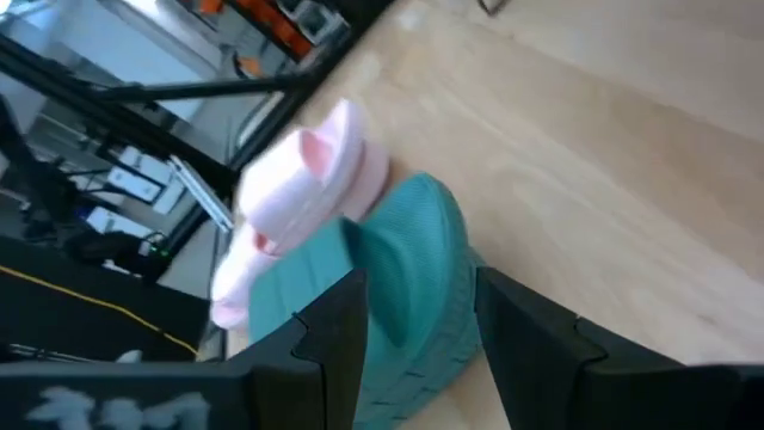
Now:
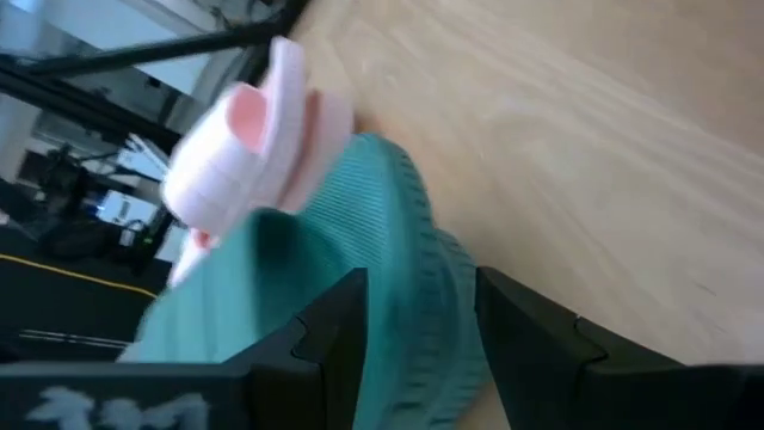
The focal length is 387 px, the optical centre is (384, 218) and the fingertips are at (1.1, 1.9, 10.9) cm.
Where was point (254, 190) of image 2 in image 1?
[313, 208]
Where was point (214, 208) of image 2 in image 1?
[280, 219]
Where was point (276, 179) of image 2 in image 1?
[330, 201]
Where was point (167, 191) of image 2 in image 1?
[243, 203]
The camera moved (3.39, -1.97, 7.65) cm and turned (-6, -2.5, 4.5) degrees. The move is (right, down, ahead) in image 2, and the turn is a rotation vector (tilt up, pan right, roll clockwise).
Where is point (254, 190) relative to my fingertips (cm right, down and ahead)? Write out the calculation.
Same point in image 1: (313, 208)
Lens distortion: small
With the camera's turn undone = (313, 208) rotated by (6, 2.5, -4.5) degrees = (328, 172)
Disparity in x = 328 - 254 = 74 px
Pixels from centre = 328 - 384 = -56 px
Depth = (focal length × move right - pixels from centre × move ahead) / disparity = (387 × 3.39 - (-56) × 7.65) / 74 = (1311.93 - (-428.4)) / 74 = 1740.33 / 74 = 23.5 cm
Right of the camera = (x - centre x) × depth / focal length = (254 - 384) × 23.5 / 387 = -7.9 cm
Down from the camera = (y - centre y) × depth / focal length = (190 - 218) × 23.5 / 387 = -1.7 cm
Offset = (right, down, depth) - fingertips = (-7.9, -1.7, 23.5) - (1.1, 1.9, 10.9) = (-9.0, -3.6, 12.6) cm
Would the fingertips close on that exact spot? no
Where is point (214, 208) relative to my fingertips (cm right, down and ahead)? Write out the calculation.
Same point in image 1: (280, 219)
Lens distortion: small
With the camera's turn undone = (280, 219) rotated by (6, 2.5, -4.5) degrees = (296, 186)
Disparity in x = 296 - 214 = 82 px
Pixels from centre = 296 - 384 = -88 px
Depth = (focal length × move right - pixels from centre × move ahead) / disparity = (387 × 3.39 - (-88) × 7.65) / 82 = (1311.93 - (-673.2)) / 82 = 1985.13 / 82 = 24.2 cm
Right of the camera = (x - centre x) × depth / focal length = (214 - 384) × 24.2 / 387 = -10.6 cm
Down from the camera = (y - centre y) × depth / focal length = (208 - 218) × 24.2 / 387 = -0.6 cm
Offset = (right, down, depth) - fingertips = (-10.6, -0.6, 24.2) - (1.1, 1.9, 10.9) = (-11.7, -2.5, 13.3) cm
Would the fingertips close on that exact spot? no
